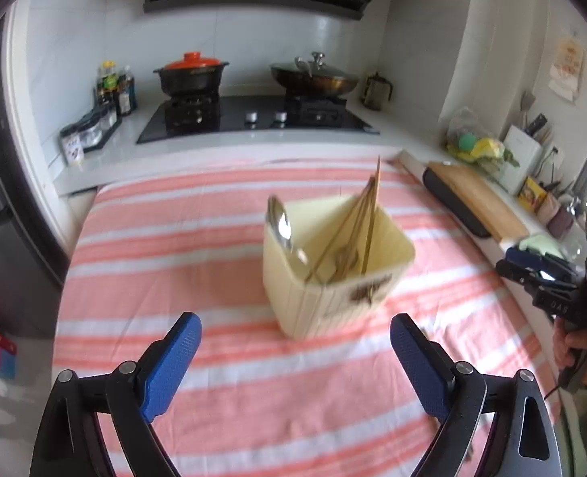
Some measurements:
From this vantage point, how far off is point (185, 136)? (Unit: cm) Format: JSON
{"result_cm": 58.3}

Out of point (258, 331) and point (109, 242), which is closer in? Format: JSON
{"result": "point (258, 331)"}

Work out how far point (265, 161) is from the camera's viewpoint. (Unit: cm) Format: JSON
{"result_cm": 61.0}

